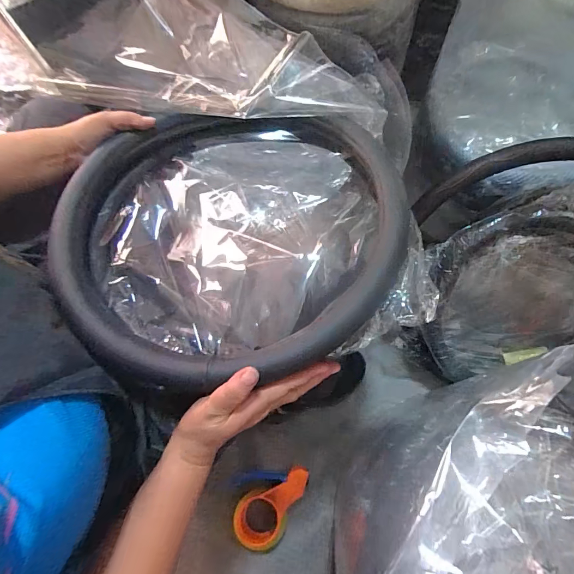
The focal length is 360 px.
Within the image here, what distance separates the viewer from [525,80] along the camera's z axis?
2.369ft

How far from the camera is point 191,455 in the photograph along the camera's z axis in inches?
13.34

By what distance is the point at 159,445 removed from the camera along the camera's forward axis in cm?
38.4

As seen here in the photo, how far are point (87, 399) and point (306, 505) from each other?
599 millimetres

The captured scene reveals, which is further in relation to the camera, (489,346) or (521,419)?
(489,346)

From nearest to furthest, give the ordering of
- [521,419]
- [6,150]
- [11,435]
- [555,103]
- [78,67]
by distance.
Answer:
[11,435]
[6,150]
[521,419]
[78,67]
[555,103]

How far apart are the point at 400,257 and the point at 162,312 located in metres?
0.259

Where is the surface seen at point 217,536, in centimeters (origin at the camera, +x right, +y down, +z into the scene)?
(-12.9, 48.5, 73.2)

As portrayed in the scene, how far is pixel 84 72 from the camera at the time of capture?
1.793 ft

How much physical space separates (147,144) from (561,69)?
0.816m

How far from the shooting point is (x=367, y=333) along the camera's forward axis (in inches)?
14.18

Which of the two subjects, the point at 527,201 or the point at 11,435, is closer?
the point at 11,435

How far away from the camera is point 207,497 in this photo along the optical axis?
0.732 meters

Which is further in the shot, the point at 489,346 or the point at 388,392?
the point at 388,392

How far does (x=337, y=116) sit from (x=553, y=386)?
1.280 ft

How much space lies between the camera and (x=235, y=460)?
73.8 cm

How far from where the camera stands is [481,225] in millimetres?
572

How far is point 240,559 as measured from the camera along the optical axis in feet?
2.355

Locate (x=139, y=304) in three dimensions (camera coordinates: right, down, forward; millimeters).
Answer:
(-150, 18, 400)

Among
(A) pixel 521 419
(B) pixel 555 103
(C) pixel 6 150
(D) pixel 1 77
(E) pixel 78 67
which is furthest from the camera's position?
(D) pixel 1 77

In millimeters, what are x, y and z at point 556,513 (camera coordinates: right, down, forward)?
(399, 333, 493)

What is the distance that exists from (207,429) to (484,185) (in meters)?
0.604

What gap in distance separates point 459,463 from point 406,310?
0.300m
